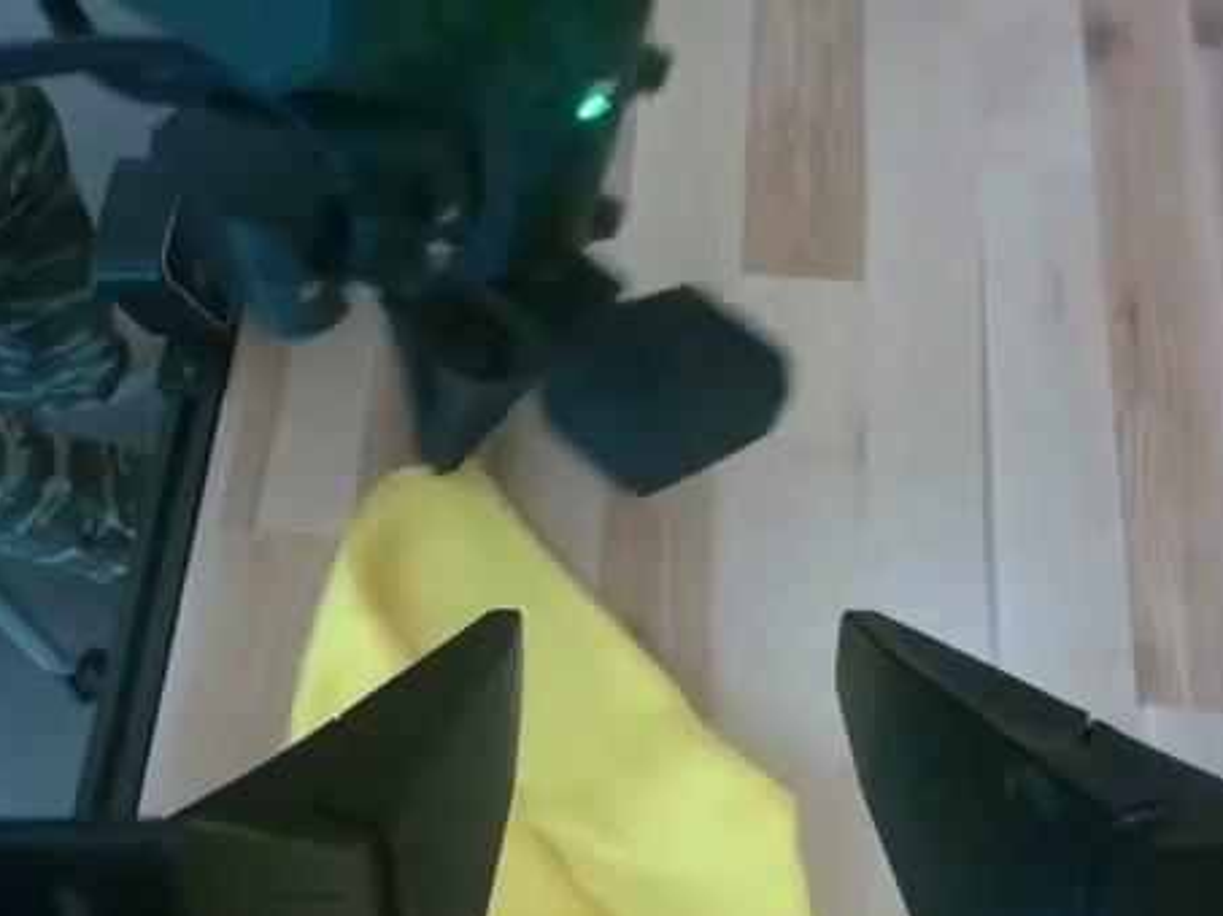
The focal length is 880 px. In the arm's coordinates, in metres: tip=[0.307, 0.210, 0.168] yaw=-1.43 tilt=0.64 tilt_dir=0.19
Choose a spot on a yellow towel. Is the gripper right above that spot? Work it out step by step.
Yellow towel: pixel (651, 874)
Spot straight below the gripper: (650, 701)
Error right in the picture ≈ 0.000 m
Error up in the picture ≈ -0.049 m
Picture right, in the arm's axes = (cos(yaw), sin(yaw)) = (cos(-1.43), sin(-1.43)) = (0.140, -0.990)
Picture up, in the arm's axes = (-sin(yaw), cos(yaw)) = (0.990, 0.140)
Move = error right * picture right + error up * picture up = 0.000 * (0.140, -0.990) + (-0.049) * (0.990, 0.140) = (-0.049, -0.007) m
New position = tip + move = (0.307, 0.210) + (-0.049, -0.007) = (0.258, 0.203) m
Length of the move = sqrt((-0.049)^2 + (-0.007)^2) = 0.049 m
Lined up (within 0.02 m)? 0.049 >= 0.02, so no
